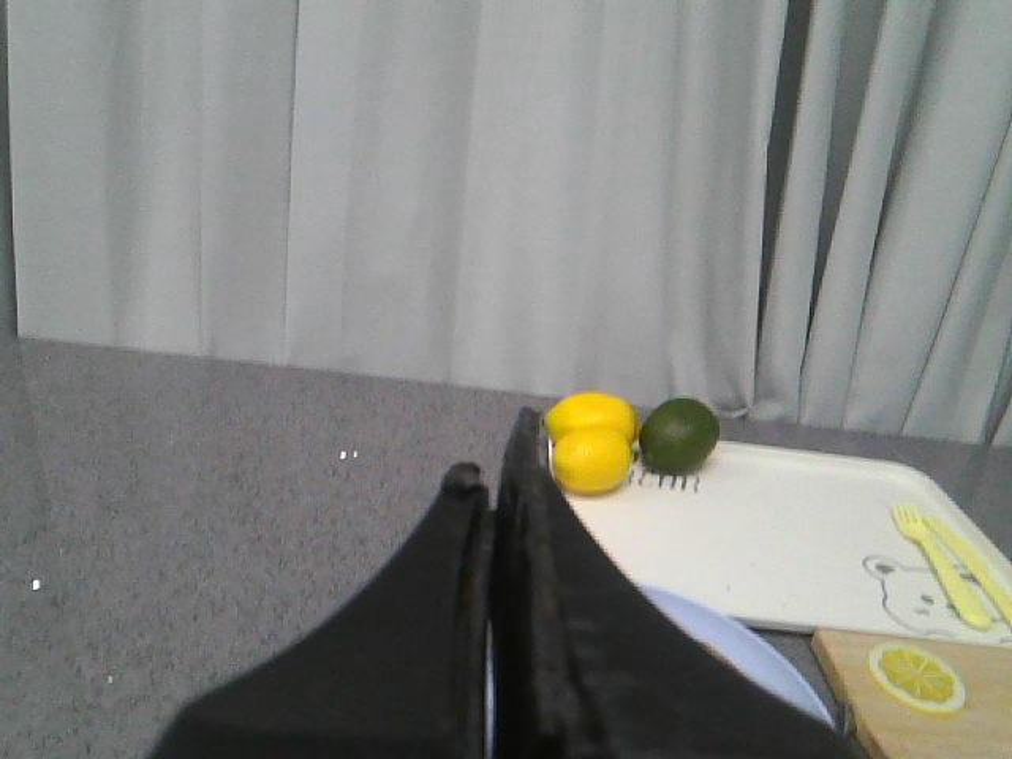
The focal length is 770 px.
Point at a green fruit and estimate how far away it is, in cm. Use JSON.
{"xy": [680, 434], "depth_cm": 70.8}
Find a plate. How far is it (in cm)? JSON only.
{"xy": [753, 657], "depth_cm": 48.7}
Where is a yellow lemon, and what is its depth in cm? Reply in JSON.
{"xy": [585, 410], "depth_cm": 71.7}
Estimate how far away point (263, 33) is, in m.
0.73
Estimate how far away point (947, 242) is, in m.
0.81
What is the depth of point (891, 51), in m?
0.74
